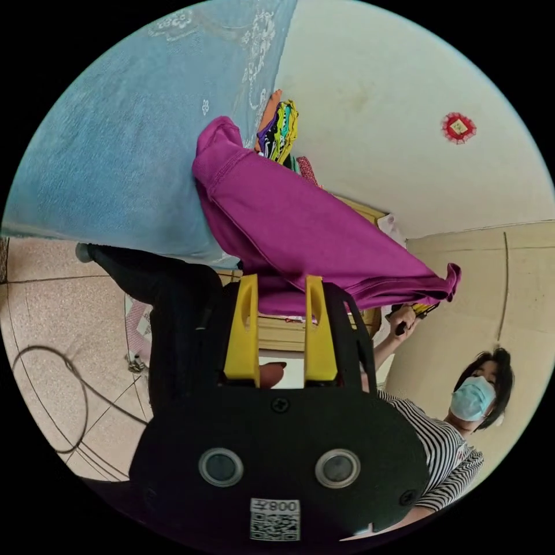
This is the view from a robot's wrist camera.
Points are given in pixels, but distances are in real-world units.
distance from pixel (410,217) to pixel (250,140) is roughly 2.38 metres
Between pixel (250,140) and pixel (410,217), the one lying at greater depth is pixel (410,217).
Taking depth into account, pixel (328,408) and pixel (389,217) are 2.61 metres apart.
